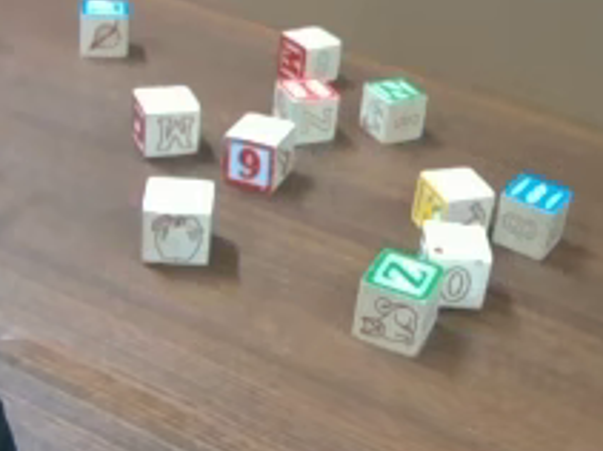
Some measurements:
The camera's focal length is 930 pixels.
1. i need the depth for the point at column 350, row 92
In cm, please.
63 cm
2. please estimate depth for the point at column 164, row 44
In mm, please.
666 mm
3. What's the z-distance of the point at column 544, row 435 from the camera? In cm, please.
37 cm
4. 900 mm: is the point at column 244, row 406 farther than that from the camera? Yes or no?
No
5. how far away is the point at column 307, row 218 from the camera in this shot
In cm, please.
49 cm
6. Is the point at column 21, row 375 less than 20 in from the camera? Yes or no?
Yes
